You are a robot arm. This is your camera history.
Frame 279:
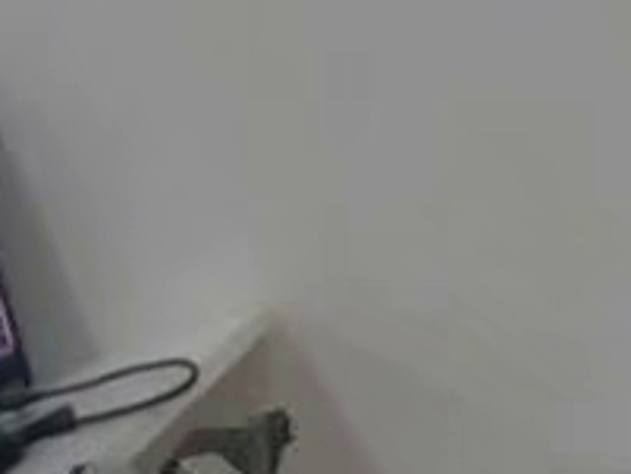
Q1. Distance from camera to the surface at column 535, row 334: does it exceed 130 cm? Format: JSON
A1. {"answer": false}

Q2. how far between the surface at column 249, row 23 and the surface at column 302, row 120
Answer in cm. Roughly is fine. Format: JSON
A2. {"answer_cm": 8}

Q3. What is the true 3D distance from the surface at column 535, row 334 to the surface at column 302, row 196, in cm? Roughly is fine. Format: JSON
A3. {"answer_cm": 20}

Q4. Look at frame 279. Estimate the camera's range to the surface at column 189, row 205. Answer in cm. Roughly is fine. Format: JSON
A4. {"answer_cm": 81}

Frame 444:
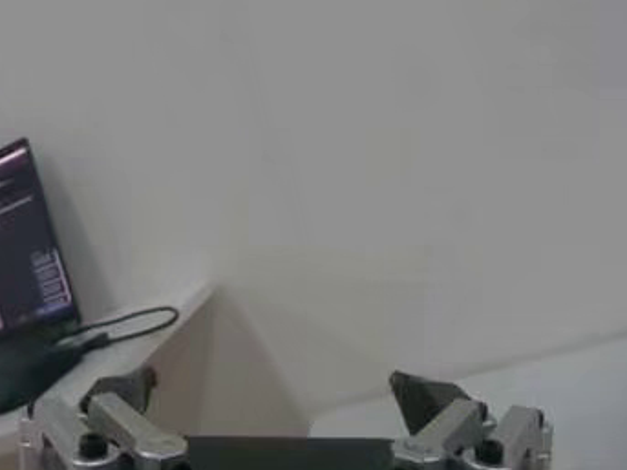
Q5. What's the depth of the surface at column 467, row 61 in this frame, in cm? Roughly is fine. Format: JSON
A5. {"answer_cm": 68}

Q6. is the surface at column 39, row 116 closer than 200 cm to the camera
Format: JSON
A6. {"answer": true}

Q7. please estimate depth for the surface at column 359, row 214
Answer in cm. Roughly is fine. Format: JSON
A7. {"answer_cm": 74}

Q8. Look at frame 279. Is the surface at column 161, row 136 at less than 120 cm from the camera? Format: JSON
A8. {"answer": true}

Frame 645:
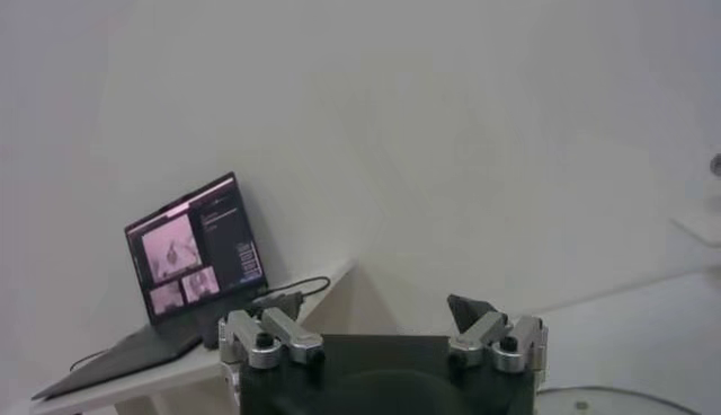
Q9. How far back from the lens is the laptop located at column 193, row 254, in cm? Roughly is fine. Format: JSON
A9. {"answer_cm": 85}

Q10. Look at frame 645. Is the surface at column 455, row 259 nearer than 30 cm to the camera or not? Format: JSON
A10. {"answer": false}

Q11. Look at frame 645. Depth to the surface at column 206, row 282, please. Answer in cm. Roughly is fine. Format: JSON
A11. {"answer_cm": 83}

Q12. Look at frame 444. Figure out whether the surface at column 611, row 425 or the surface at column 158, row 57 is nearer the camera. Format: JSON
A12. {"answer": "surface at column 611, row 425"}

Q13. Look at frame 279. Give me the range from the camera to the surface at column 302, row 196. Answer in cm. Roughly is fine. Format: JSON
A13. {"answer_cm": 78}

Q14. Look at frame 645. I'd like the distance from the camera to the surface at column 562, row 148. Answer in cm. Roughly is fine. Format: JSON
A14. {"answer_cm": 62}

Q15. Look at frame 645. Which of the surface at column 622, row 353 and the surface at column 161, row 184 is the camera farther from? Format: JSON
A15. {"answer": "surface at column 161, row 184"}

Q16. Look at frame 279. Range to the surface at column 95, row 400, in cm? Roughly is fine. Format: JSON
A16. {"answer_cm": 68}

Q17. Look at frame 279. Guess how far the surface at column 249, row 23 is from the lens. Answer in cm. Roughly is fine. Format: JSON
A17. {"answer_cm": 76}

